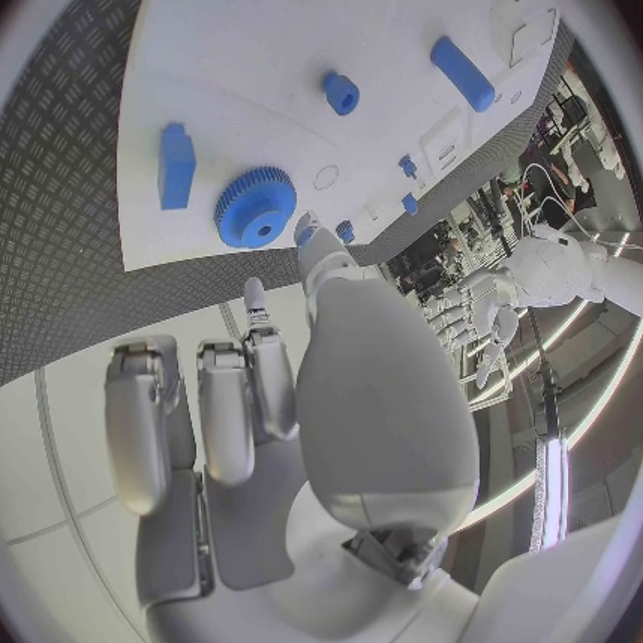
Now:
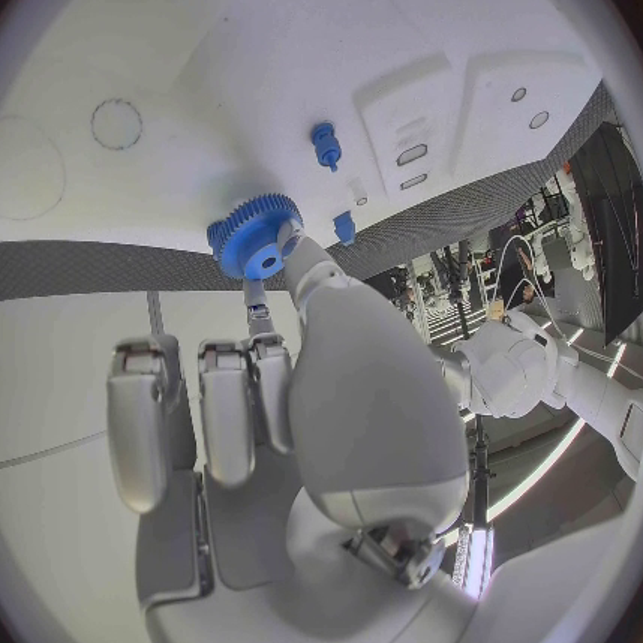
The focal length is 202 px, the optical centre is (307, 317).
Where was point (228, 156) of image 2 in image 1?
[361, 183]
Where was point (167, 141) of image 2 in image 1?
[339, 181]
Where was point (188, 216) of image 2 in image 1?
[329, 221]
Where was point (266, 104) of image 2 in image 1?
[384, 155]
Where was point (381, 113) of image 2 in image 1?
[431, 143]
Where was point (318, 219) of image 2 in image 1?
[393, 204]
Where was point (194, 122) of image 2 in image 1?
[354, 170]
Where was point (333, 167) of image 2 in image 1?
[414, 177]
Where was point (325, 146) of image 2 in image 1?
[409, 167]
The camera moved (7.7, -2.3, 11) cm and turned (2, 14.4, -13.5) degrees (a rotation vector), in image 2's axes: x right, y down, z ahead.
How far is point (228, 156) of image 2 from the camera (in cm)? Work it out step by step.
Same point in image 1: (361, 183)
Lens distortion: too large to triangulate
Estimated depth ≈ 9.6 cm
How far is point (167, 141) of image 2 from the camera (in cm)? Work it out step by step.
Same point in image 1: (339, 181)
Lens distortion: too large to triangulate
Estimated depth ≈ 7.0 cm
